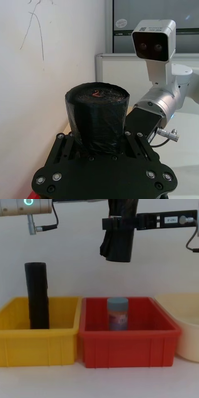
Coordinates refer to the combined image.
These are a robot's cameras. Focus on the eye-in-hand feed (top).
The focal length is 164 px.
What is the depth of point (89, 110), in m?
0.116
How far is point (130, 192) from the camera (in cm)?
9.4
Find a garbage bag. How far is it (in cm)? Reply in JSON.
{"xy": [98, 118], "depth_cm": 11.9}
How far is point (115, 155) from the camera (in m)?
0.123
